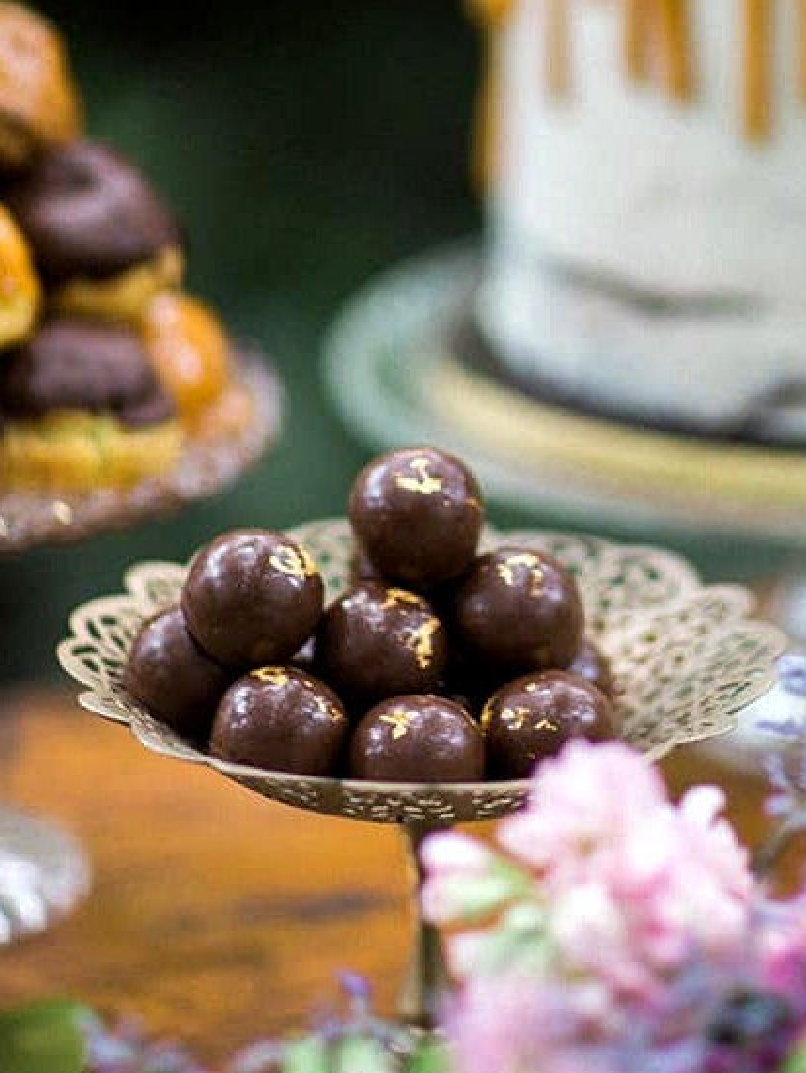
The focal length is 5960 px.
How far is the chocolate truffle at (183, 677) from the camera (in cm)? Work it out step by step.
Opposite edges: (133, 641), (218, 705)
Physical size ≈ 2.2 cm
Apparent size = √((218 − 133)² + (705 − 641)²) = 106 px
Depth = focal length × physical size / apparent size = 5960 × 2.2 / 106 = 123.7 cm
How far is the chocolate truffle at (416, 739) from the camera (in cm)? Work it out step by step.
Opposite edges: (350, 743), (484, 743)
Physical size ≈ 2.8 cm
Apparent size = 484 − 350 = 134 px
Depth = focal length × physical size / apparent size = 5960 × 2.8 / 134 = 124.5 cm
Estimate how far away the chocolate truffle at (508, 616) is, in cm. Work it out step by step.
Opposite edges: (500, 547), (500, 685)
Physical size ≈ 2.9 cm
Apparent size = 685 − 547 = 138 px
Depth = focal length × physical size / apparent size = 5960 × 2.9 / 138 = 125.2 cm
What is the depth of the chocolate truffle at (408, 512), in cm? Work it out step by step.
Opposite edges: (423, 447), (423, 595)
Physical size ≈ 3.2 cm
Apparent size = 595 − 447 = 148 px
Depth = focal length × physical size / apparent size = 5960 × 3.2 / 148 = 128.9 cm
